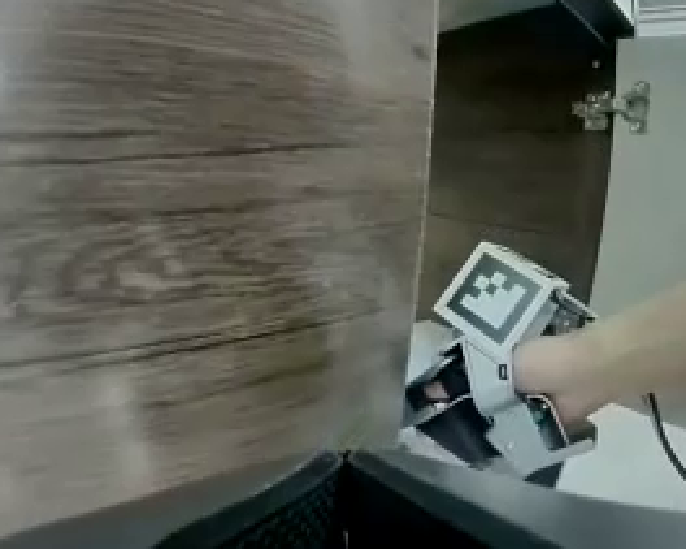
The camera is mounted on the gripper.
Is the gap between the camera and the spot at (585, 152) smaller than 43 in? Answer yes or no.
yes
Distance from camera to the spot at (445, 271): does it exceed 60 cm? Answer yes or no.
yes
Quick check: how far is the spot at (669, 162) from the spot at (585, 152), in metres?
0.117 m
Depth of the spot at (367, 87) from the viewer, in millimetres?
181 mm
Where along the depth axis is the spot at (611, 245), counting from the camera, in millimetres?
433 mm
